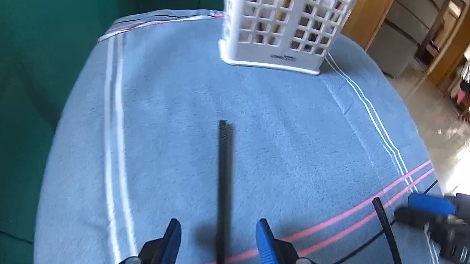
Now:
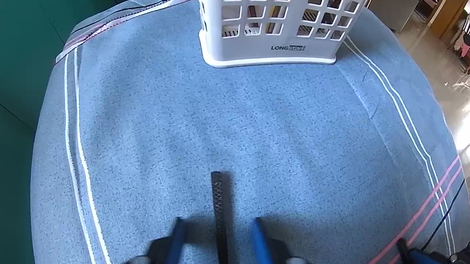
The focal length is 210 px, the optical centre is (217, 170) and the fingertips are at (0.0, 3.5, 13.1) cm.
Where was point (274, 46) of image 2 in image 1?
[273, 55]
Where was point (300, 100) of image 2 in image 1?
[288, 92]
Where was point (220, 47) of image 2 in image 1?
[235, 49]
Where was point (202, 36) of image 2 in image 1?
[221, 43]
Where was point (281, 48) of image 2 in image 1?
[278, 57]
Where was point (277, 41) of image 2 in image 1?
[276, 51]
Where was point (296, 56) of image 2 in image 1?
[289, 65]
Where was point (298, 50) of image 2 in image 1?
[291, 60]
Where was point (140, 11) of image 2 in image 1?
[175, 19]
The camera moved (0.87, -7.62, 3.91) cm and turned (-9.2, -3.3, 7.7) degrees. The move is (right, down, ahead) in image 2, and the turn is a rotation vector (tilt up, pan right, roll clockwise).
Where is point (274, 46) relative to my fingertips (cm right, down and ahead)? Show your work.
Match in image 1: (273, 55)
Lens distortion: too large to triangulate
Depth ≈ 15.4 cm
Right of the camera ≈ 4.9 cm
Down from the camera ≈ -10.7 cm
Offset = (right, down, depth) − fingertips = (4.9, -10.7, 15.4) − (0.0, 3.5, 13.1) = (4.9, -14.2, 2.3) cm
Between the fingers? no
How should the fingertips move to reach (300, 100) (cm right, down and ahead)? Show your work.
Match in image 1: (288, 92)
Lens distortion: too large to triangulate
Depth ≈ 16.0 cm
Right of the camera ≈ 7.0 cm
Down from the camera ≈ -5.9 cm
Offset = (right, down, depth) − fingertips = (7.0, -5.9, 16.0) − (0.0, 3.5, 13.1) = (7.0, -9.4, 2.9) cm
Between the fingers? no
